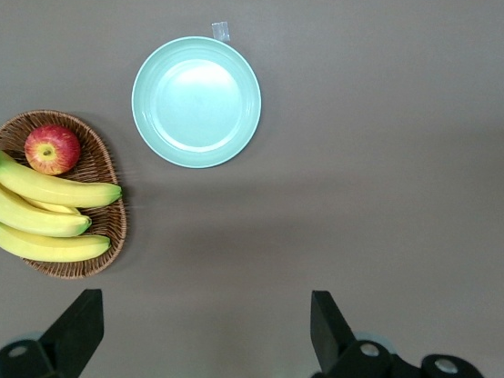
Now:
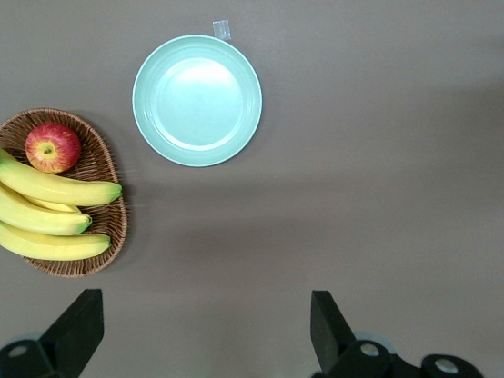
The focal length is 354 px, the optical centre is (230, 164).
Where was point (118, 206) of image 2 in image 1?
[118, 208]
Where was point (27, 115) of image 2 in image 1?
[27, 117]
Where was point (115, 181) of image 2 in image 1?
[114, 182]
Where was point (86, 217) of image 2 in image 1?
[86, 219]
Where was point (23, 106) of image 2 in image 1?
[22, 108]
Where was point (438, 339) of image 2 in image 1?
[438, 340]
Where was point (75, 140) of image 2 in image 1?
[75, 141]
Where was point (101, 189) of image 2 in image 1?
[100, 190]
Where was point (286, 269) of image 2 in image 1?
[285, 270]
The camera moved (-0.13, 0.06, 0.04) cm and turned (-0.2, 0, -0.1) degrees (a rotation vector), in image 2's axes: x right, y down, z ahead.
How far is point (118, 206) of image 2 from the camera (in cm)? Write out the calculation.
Same point in image 1: (118, 208)
Lens distortion: small
With the camera's turn undone = (118, 208) rotated by (0.2, 0, 0.1) degrees = (118, 207)
Disparity in y = 207 − 206 = 1 px, too small to triangulate
Estimated depth ≈ 56.1 cm
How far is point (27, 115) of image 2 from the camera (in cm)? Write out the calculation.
Same point in image 1: (27, 117)
Lens distortion: small
With the camera's turn undone = (27, 117) rotated by (0.2, 0, 0.1) degrees = (27, 115)
Disparity in x = 27 − 27 = 0 px, too small to triangulate
Estimated depth ≈ 53.7 cm
